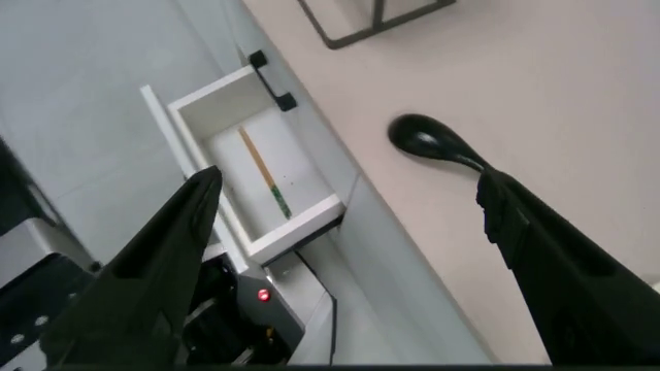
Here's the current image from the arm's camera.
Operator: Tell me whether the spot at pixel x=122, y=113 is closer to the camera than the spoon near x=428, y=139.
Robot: no
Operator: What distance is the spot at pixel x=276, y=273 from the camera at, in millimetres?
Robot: about 807 millimetres
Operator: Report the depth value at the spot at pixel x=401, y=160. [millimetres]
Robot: about 290 millimetres
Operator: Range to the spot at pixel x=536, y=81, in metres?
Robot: about 0.321 metres
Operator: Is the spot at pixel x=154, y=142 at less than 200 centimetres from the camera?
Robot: yes
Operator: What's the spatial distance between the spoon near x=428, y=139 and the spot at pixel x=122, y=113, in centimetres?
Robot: about 128.0 centimetres
